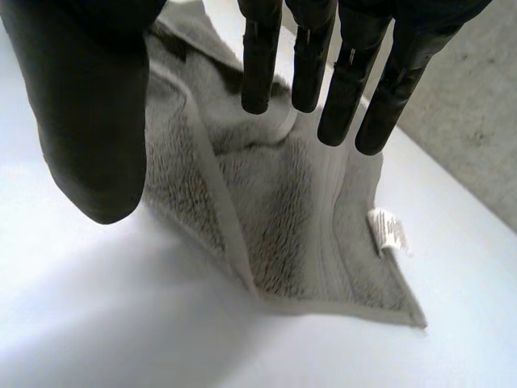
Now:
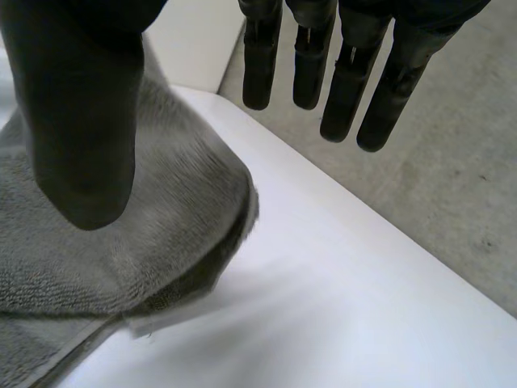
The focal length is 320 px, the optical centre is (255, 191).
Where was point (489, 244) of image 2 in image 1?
[481, 136]
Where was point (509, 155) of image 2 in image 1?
out of view
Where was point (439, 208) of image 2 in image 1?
[437, 98]
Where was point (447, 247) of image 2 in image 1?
[438, 140]
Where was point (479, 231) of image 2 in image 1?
[474, 123]
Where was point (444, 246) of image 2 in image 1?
[435, 139]
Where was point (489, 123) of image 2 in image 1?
out of view
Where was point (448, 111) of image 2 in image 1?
out of view
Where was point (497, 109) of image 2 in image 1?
out of view
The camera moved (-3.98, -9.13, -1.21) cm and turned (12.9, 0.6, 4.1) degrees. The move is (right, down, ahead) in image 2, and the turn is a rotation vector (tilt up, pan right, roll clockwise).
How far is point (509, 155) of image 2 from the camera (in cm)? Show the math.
Same point in image 1: out of view, so can't triangulate
Depth by eye: about 52.6 cm
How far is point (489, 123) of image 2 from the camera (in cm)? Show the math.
Same point in image 1: out of view, so can't triangulate
Depth by eye: about 54.1 cm
